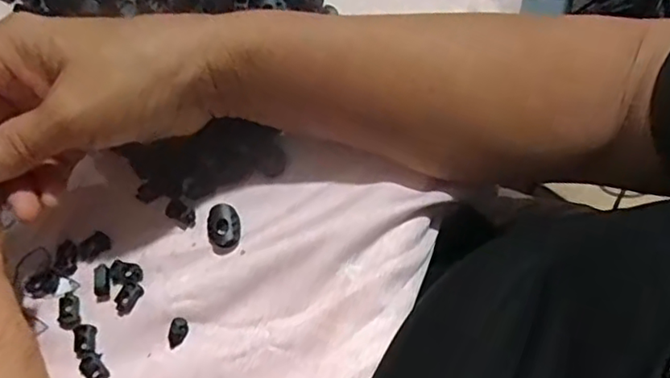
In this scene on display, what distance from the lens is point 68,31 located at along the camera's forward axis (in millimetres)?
257

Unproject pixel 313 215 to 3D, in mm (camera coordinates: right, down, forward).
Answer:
(-11, 14, 319)

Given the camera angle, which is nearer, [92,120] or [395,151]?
[92,120]

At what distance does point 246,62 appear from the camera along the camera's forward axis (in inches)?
10.74

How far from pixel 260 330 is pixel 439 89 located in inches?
5.84

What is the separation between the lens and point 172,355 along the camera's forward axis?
0.987 ft

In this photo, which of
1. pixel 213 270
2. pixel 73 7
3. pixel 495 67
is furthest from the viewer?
pixel 73 7

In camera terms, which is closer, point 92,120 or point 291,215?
point 92,120

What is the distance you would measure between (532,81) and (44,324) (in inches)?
10.61

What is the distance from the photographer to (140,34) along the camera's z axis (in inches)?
10.20

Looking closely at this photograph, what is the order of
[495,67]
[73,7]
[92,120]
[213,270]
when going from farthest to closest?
[73,7] → [213,270] → [495,67] → [92,120]

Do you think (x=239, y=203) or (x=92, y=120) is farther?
(x=239, y=203)

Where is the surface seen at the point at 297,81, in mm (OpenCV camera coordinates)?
(-18, -51, 285)

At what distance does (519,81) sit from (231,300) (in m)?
0.178

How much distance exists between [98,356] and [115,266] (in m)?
0.046

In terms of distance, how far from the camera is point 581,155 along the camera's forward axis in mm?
302

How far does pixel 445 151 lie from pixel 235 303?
0.132 meters

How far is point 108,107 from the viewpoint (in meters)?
0.252

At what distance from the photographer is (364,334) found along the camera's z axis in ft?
0.994

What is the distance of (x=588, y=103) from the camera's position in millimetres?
284

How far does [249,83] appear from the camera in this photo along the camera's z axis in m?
0.281

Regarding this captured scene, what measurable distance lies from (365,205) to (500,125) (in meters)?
0.081

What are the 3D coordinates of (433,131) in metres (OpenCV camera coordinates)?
(0.049, -0.028, 0.297)
